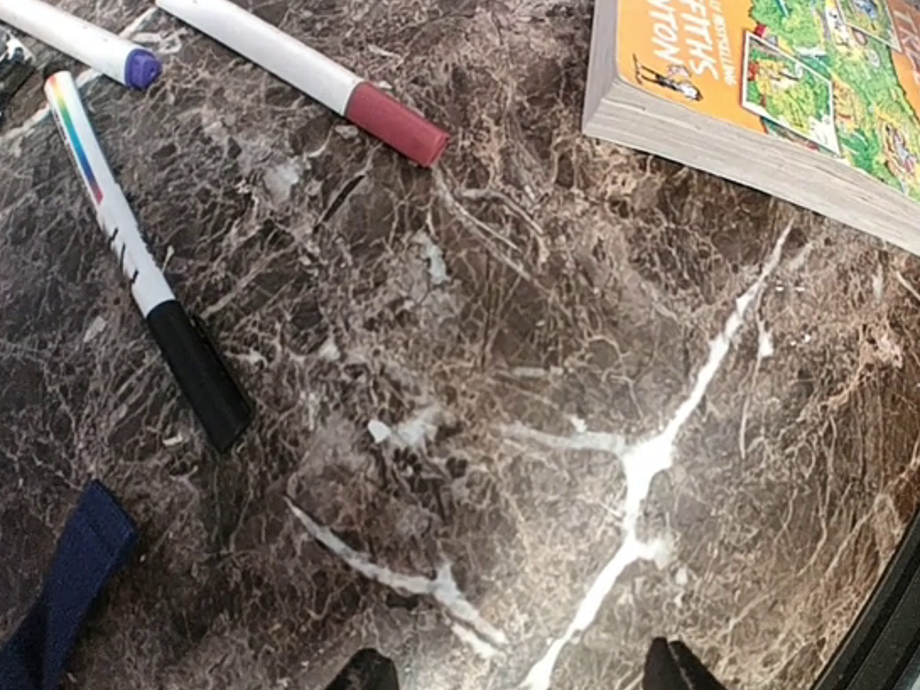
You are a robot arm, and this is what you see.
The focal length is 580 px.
Q: To reach the purple-capped marker at [86, 43], which way would the book at [762, 73] need to slide across the image, right or left?
A: left
Q: Would the fingertips undershoot the level of the book at [762, 73] were the gripper moved 200 mm forward along its axis?
A: no
